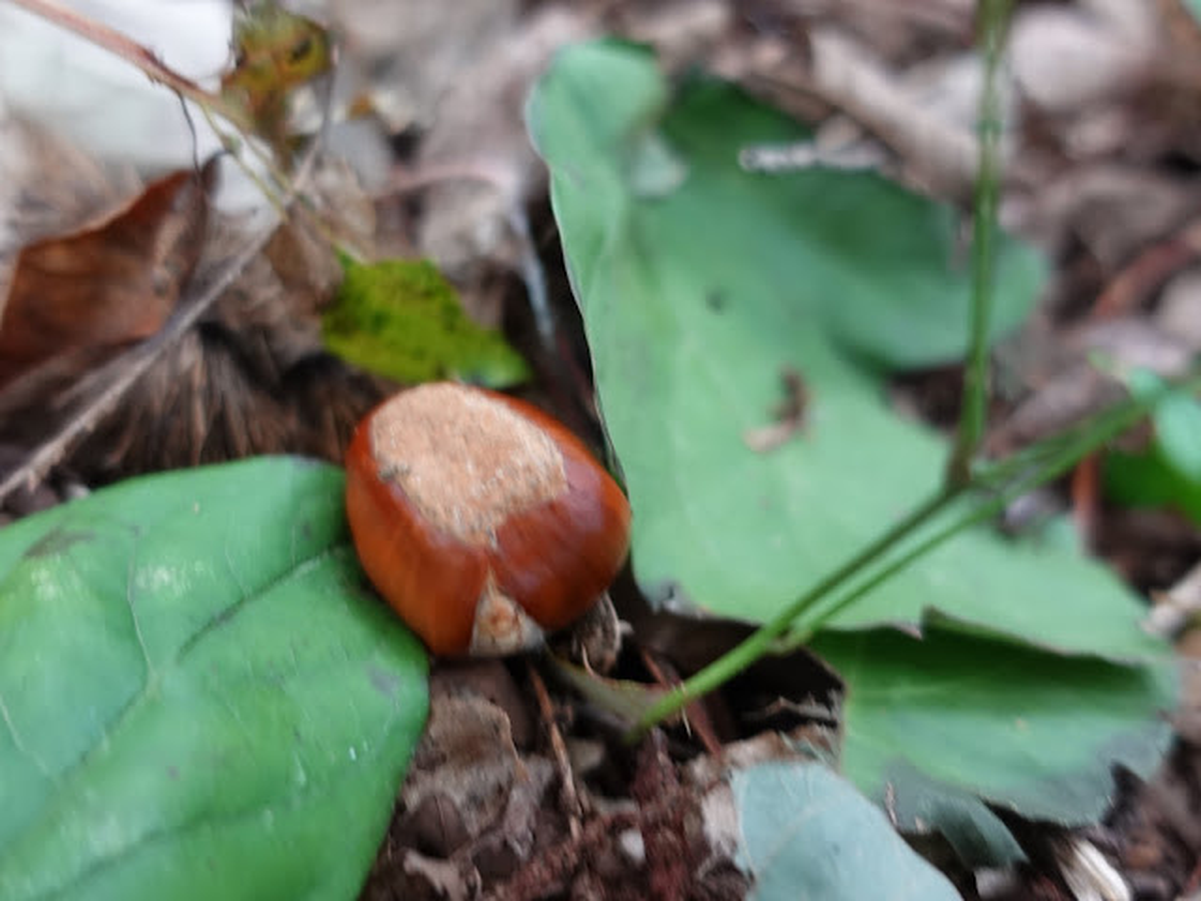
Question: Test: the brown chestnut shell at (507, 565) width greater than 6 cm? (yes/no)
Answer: No.

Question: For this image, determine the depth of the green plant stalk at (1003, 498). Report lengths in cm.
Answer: About 12.6 cm.

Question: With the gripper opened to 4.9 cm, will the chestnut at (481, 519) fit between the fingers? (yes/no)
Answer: Yes.

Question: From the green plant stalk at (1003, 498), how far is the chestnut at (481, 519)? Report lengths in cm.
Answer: About 4.7 cm.

